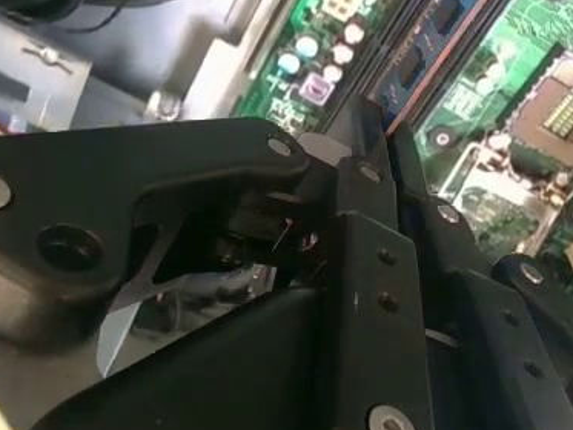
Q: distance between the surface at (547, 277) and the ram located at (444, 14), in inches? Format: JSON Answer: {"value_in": 5.1}
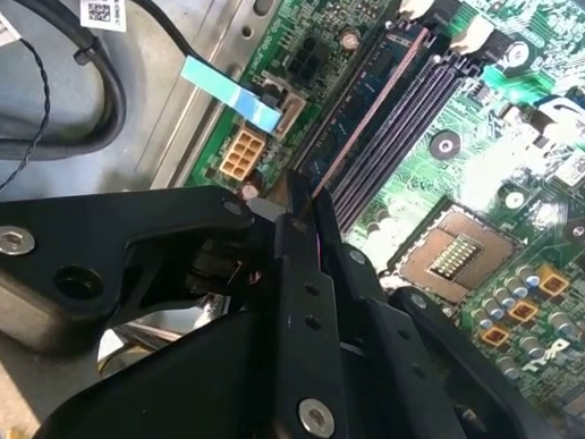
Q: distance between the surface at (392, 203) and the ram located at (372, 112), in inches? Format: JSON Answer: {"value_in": 1.7}
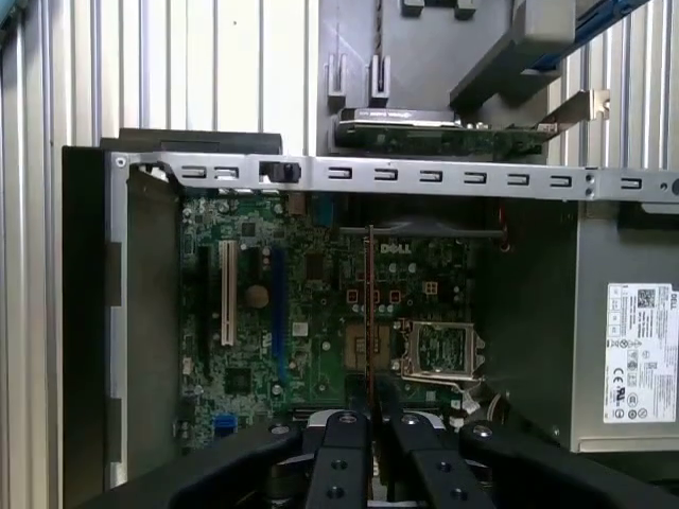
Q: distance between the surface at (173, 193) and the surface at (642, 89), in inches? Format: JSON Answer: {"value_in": 17.0}
